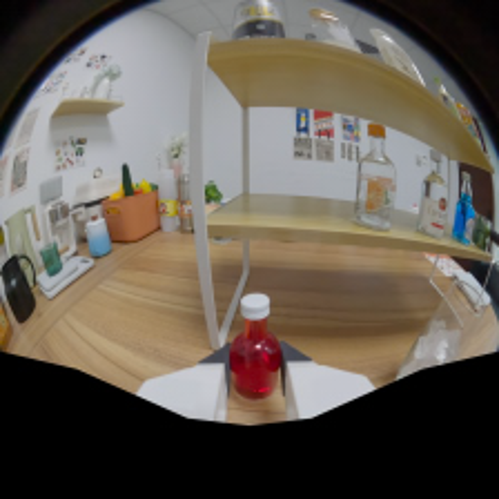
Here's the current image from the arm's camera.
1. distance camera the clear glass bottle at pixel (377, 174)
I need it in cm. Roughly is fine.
I'd say 12 cm.
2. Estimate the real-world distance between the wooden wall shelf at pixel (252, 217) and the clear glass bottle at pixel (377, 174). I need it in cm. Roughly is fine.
They're about 12 cm apart.
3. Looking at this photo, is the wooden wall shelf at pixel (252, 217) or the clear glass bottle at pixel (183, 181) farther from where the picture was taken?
The more distant is the clear glass bottle.
